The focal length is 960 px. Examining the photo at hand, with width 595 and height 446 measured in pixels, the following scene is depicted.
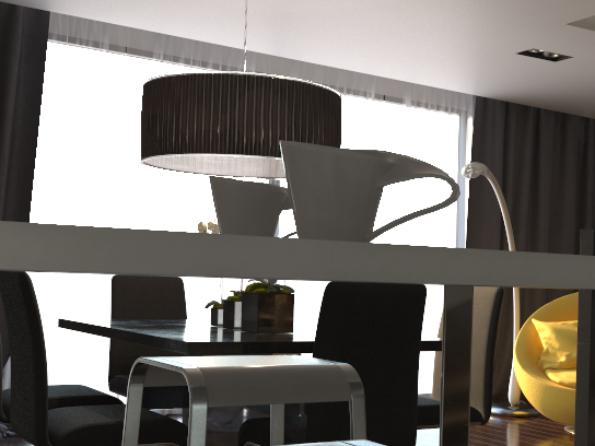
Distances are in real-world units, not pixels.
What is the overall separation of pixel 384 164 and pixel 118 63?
569 centimetres

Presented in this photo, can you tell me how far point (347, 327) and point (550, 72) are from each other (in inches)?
173

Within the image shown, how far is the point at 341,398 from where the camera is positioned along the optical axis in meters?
1.79

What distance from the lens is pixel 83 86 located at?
6.50 m

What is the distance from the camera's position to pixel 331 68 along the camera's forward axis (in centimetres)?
756

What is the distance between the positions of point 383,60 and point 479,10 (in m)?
1.39

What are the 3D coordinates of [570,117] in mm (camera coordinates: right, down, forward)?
(2431, -944, 8442)

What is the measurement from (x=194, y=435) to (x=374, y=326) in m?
1.39

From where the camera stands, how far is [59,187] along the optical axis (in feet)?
20.7

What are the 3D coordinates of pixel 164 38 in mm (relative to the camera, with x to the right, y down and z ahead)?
(-899, -1261, 6839)

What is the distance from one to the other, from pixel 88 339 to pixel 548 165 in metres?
4.19

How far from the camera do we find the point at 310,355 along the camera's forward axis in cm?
737

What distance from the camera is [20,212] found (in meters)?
6.09

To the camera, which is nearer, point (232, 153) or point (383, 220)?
point (232, 153)

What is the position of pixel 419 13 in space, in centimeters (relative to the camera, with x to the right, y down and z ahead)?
(70, -119, 549)

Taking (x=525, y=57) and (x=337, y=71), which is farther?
(x=337, y=71)

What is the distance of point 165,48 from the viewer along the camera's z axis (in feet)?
22.4

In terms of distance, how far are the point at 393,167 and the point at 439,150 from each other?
7.09 m

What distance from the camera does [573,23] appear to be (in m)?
5.56

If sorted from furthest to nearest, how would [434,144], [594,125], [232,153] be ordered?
[594,125] → [434,144] → [232,153]

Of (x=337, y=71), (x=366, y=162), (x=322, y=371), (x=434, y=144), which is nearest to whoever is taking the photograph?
(x=366, y=162)

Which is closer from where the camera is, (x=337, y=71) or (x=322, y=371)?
(x=322, y=371)

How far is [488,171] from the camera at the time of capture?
250 inches
